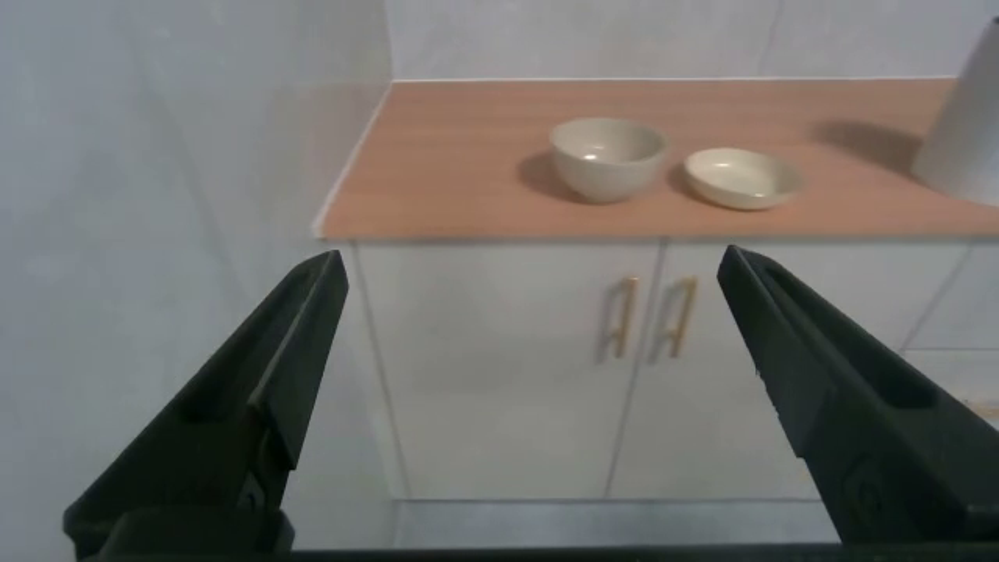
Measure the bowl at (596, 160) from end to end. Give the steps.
Real size ≈ 12.5 cm
Endpoints: (554, 160), (664, 160)
Apparent size = 664 − 554 = 110 px
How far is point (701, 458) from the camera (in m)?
0.922
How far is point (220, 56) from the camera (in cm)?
40.1
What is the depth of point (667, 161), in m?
0.723
